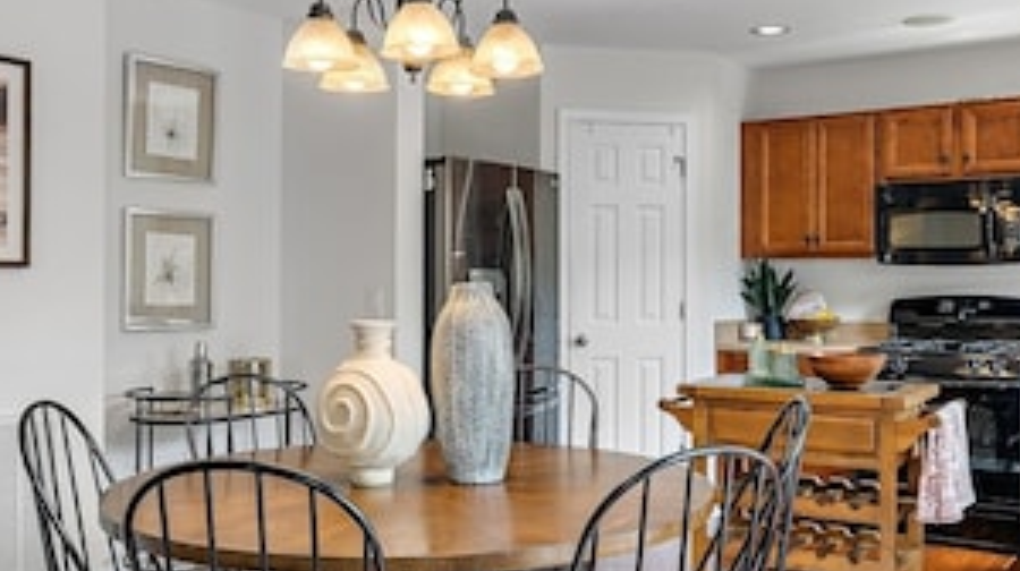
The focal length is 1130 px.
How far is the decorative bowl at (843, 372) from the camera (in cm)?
363.0
